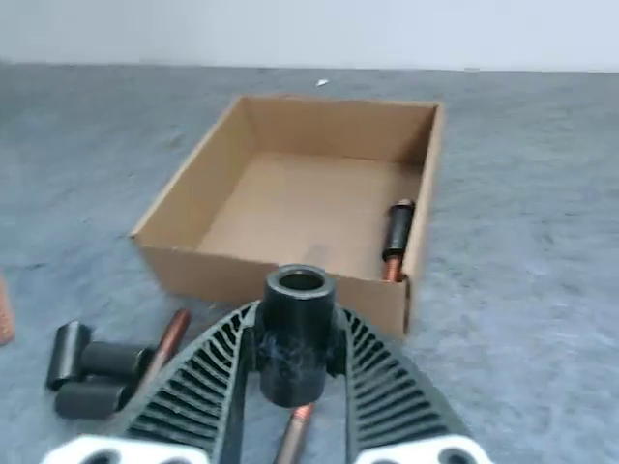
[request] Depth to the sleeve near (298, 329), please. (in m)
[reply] 0.108 m
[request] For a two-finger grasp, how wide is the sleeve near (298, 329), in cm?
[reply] 2.1 cm
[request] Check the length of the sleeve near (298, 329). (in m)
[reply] 0.038 m
